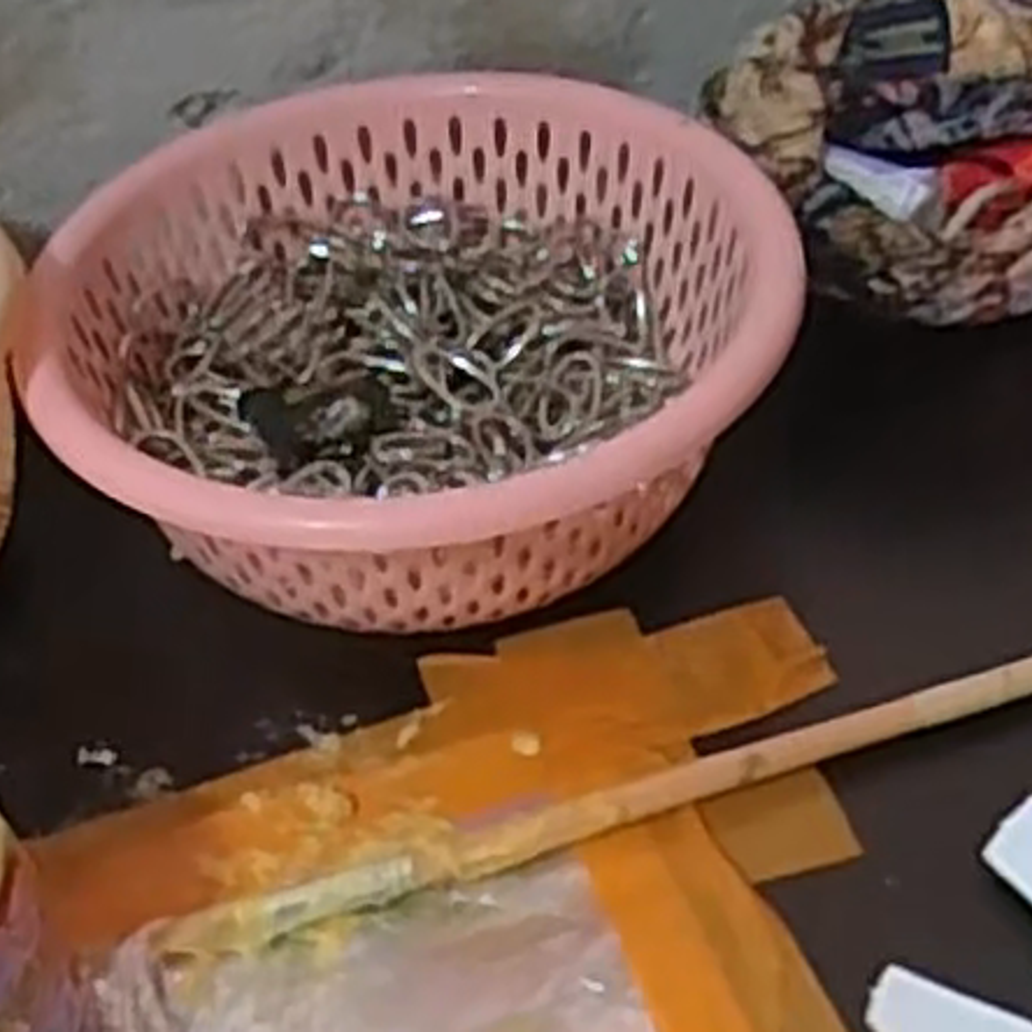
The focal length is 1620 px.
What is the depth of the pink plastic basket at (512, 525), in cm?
50.6
